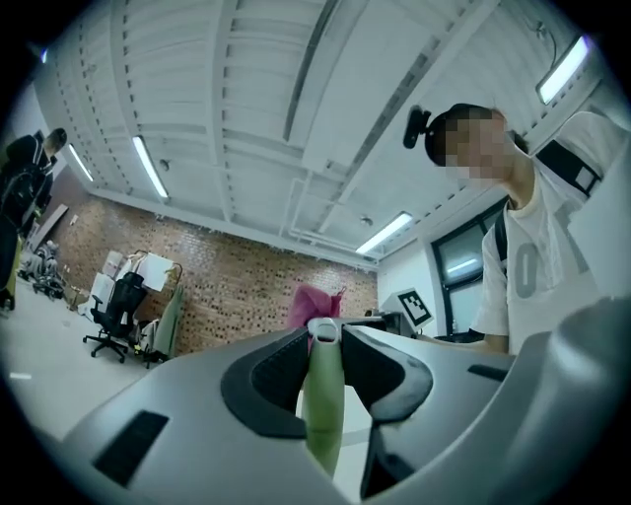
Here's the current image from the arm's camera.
Give me the direct distance from the spot at pixel (216,234) to the cloth at (314,305). Give it in meters. Digits only.
=> 3.12
The spot at pixel (388,289) and the spot at pixel (216,234): which one is nearer to the camera?
=> spot at pixel (216,234)
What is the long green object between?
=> The long green object is between the two black jaws of the gripper.
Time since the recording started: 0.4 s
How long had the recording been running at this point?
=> The recording had been running for 0.4 s.
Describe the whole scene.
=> A wide-angle view from a gripper shows its black jaws around a long green object, with something pink just beyond. A person in a white shirt with a blurred-out face stands on the right, and another person in dark clothes is at the far left. Behind them are a brick wall, a black office chair and a white ceiling with bright strip lights.
Which is the more faraway one, the spot at pixel (339,265) or the cloth at (314,305)?
=> spot at pixel (339,265)
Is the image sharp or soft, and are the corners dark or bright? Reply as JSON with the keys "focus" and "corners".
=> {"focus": "soft", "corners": "dark"}
